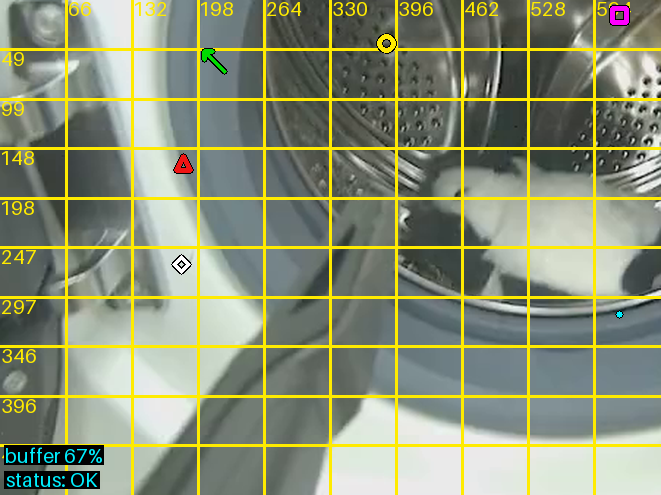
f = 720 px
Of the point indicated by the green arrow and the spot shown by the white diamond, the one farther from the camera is the spot shown by the white diamond.
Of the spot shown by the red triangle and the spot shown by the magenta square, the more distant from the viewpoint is the spot shown by the magenta square.
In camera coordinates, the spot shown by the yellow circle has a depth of 0.668 m.
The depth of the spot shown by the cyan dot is 0.414 m.
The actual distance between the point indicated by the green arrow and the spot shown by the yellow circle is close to 0.397 m.
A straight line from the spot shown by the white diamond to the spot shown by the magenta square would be 0.467 m long.
